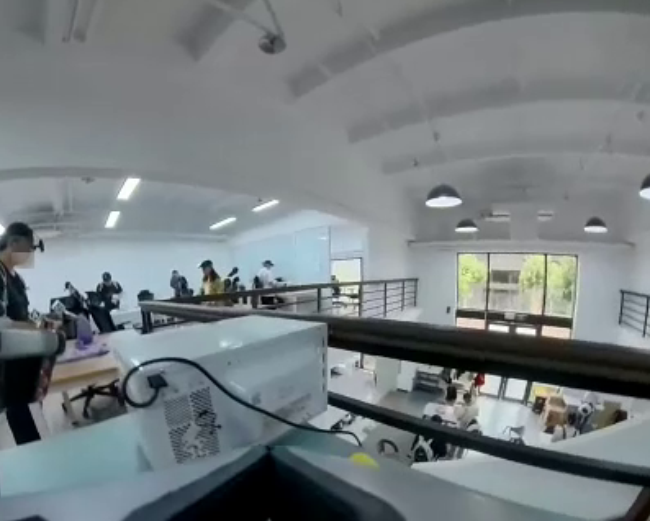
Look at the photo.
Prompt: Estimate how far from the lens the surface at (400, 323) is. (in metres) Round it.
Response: 0.5

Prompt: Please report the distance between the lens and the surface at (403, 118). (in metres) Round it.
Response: 3.9

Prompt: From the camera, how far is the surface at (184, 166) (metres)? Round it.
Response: 2.2

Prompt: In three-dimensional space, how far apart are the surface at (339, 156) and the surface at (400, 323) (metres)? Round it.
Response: 4.1

